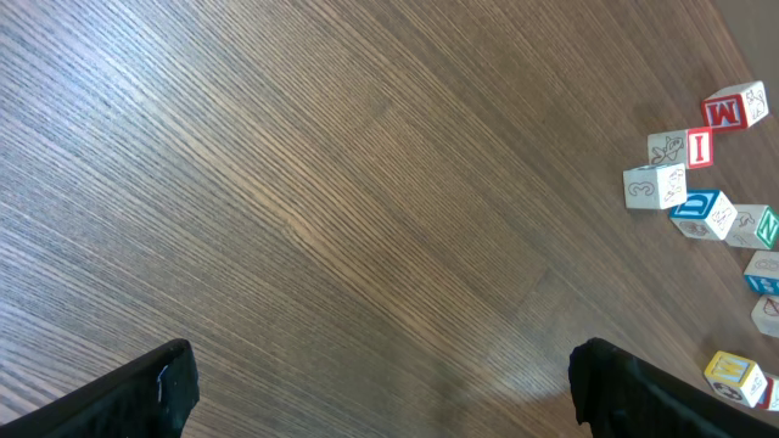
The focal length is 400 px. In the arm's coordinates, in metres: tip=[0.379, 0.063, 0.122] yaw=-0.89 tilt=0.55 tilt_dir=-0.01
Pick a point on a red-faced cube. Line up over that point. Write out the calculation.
Red-faced cube: at (734, 108)
Where the gripper would land: (300, 270)
Gap right in the picture ≈ 0.347 m
Gap up in the picture ≈ 0.120 m
Picture right, in the arm's axes = (cos(yaw), sin(yaw)) = (cos(-0.89), sin(-0.89)) = (0.629, -0.777)
Picture up, in the arm's axes = (-sin(yaw), cos(yaw)) = (0.777, 0.629)
Move = gap right × picture right + gap up × picture up = 0.347 × (0.629, -0.777) + 0.120 × (0.777, 0.629) = (0.312, -0.194) m
Goal = tip + move = (0.379, 0.063) + (0.312, -0.194) = (0.691, -0.131) m
Distance to move = √(0.312² + (-0.194)²) = 0.367 m
Lined up to begin with (within 0.02 m)? 0.367 ≥ 0.02, so no
